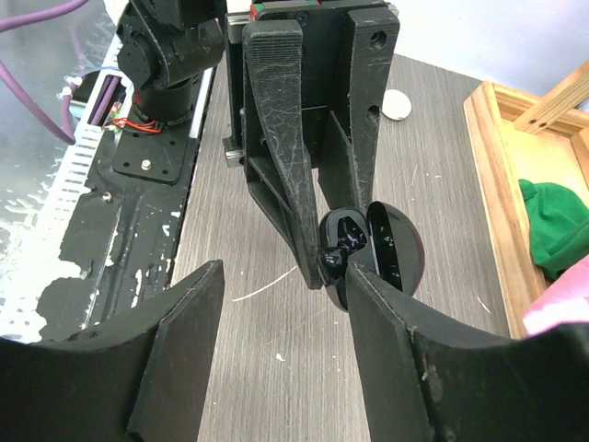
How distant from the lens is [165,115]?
39.9cm

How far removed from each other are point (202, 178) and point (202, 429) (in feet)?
0.829

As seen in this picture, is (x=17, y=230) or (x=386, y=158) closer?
(x=17, y=230)

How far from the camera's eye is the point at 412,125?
1.797 ft

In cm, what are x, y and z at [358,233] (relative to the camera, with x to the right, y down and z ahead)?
(3.1, 0.4, 16.5)

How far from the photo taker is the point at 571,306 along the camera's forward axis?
1.143ft

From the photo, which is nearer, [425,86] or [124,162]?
[124,162]

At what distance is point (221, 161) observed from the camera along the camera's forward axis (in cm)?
42.7

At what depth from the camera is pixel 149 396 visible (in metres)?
0.071

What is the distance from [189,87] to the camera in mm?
387

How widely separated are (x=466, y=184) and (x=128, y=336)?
0.545 metres

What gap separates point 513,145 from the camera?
1.934 feet

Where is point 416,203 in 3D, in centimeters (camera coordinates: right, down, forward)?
(17.0, -3.0, 48.5)

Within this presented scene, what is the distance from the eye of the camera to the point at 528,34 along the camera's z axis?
24.57 inches

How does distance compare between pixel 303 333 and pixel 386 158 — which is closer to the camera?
pixel 303 333

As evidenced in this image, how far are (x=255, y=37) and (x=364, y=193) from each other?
8.5 centimetres

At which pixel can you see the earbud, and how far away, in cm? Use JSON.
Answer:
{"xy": [333, 261], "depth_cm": 16.1}

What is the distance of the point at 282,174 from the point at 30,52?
42.4 centimetres
